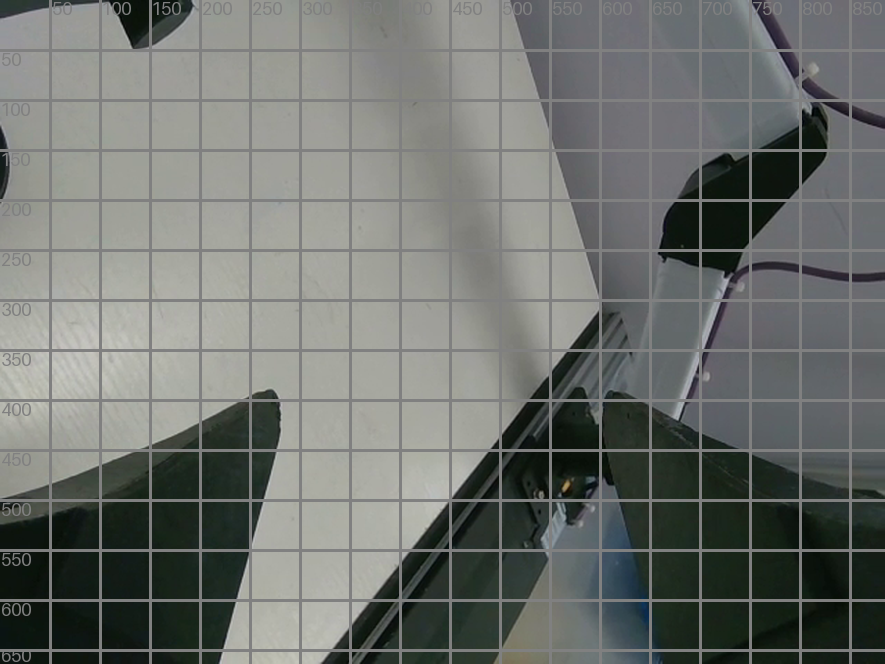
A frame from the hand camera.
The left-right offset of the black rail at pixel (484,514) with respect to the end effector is 4.1cm to the right.
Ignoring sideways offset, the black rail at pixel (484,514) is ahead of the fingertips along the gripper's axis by 12.7cm.
